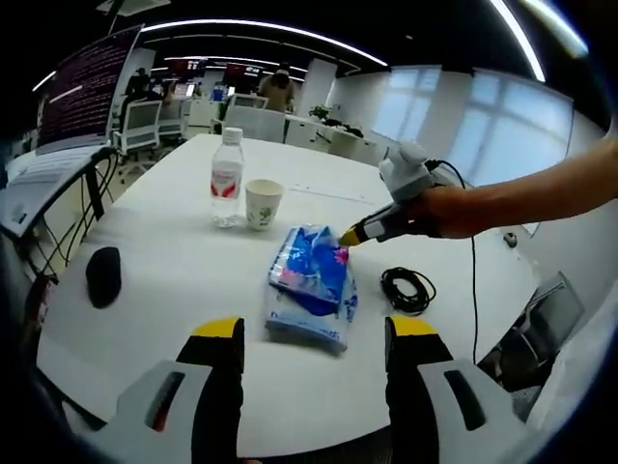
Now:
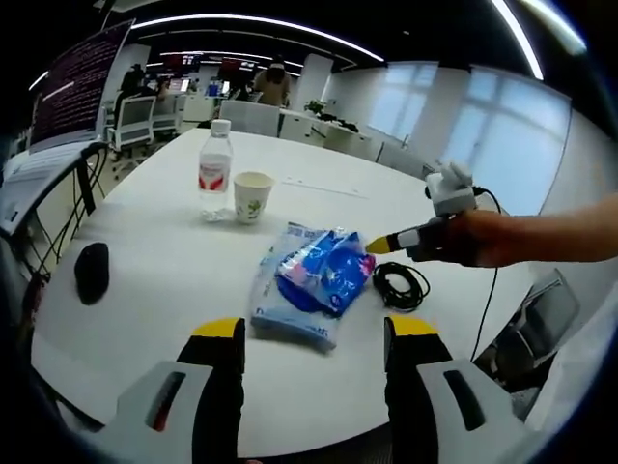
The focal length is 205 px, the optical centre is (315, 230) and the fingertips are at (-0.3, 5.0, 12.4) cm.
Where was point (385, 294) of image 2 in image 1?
[393, 298]
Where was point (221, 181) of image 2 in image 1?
[233, 188]
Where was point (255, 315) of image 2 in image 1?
[270, 319]
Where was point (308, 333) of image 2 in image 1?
[321, 335]
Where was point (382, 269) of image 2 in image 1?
[390, 274]
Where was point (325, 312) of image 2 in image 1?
[336, 315]
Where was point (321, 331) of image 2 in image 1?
[333, 333]
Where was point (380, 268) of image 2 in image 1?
[388, 273]
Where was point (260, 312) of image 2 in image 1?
[274, 316]
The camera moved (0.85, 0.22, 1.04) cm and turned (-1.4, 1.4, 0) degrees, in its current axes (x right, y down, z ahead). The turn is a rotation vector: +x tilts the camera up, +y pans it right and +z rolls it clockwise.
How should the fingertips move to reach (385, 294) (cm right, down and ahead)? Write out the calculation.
Same point in image 1: (393, 298)
Lens distortion: small
Corrected for the turn = (393, 298) rotated by (1.4, -1.4, 0) degrees = (387, 292)
Disparity in x = 387 - 385 = 2 px, too small to triangulate
Depth ≈ 30.5 cm
Right of the camera ≈ 11.3 cm
Down from the camera ≈ 10.3 cm
Offset = (right, down, depth) - fingertips = (11.3, 10.3, 30.5) - (-0.3, 5.0, 12.4) = (11.6, 5.3, 18.1) cm
Would the fingertips close on that exact spot? no
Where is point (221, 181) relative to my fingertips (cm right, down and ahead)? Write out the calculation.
Same point in image 1: (233, 188)
Lens distortion: small
Corrected for the turn = (233, 188) rotated by (1.4, -1.4, 0) degrees = (227, 182)
Disparity in x = 227 - 221 = 6 px, too small to triangulate
Depth ≈ 29.6 cm
Right of the camera ≈ -15.0 cm
Down from the camera ≈ -7.8 cm
Offset = (right, down, depth) - fingertips = (-15.0, -7.8, 29.6) - (-0.3, 5.0, 12.4) = (-14.7, -12.8, 17.2) cm
Would the fingertips close on that exact spot? no
